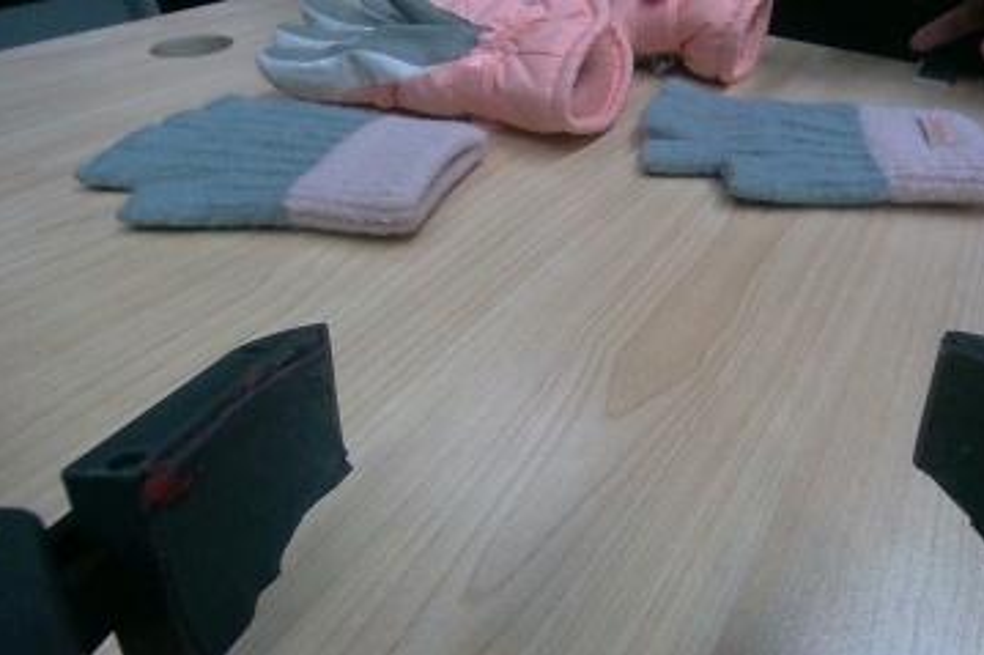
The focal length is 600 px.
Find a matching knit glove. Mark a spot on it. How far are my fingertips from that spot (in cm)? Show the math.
Where the fingertips would meet: at (626, 363), depth ≈ 11.2 cm
Matching knit glove: at (519, 61), depth ≈ 26.1 cm
Ahead = object depth - fingertip depth = 26.1 - 11.2 = 14.9 cm
Right of the fingertips ≈ -3.3 cm
Down from the fingertips ≈ -12.4 cm
Distance = sqrt(ahead^2 + right^2 + down^2) = sqrt(14.9^2 + (-3.3)^2 + (-12.4)^2) = 19.7 cm
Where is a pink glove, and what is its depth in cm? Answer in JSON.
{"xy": [703, 31], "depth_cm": 31.8}
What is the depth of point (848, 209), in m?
0.246
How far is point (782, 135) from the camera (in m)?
0.275
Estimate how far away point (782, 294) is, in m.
0.201
